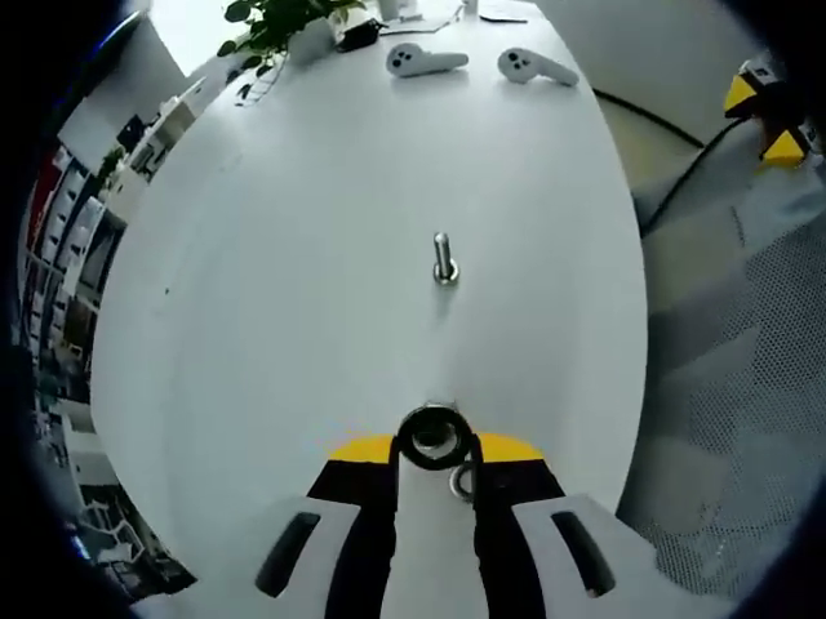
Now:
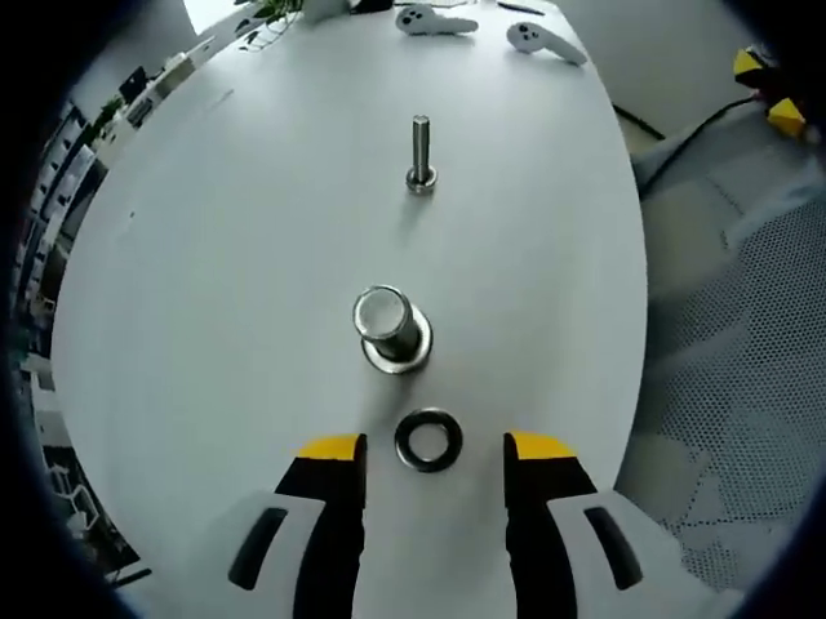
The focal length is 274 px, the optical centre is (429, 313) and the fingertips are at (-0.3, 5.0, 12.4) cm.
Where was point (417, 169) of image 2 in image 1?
[441, 266]
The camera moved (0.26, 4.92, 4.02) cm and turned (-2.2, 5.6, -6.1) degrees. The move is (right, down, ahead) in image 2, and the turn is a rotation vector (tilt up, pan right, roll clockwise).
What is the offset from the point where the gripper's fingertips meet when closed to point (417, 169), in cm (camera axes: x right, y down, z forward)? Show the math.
Same point in image 1: (441, 266)
Lens distortion: too large to triangulate
Depth ~ 15.0 cm
Right of the camera ~ -0.8 cm
Down from the camera ~ -8.8 cm
From the fingertips = (right, down, depth) - fingertips = (-0.8, -8.8, 15.0) - (-0.3, 5.0, 12.4) = (-0.5, -13.8, 2.6) cm
Between the fingers? no
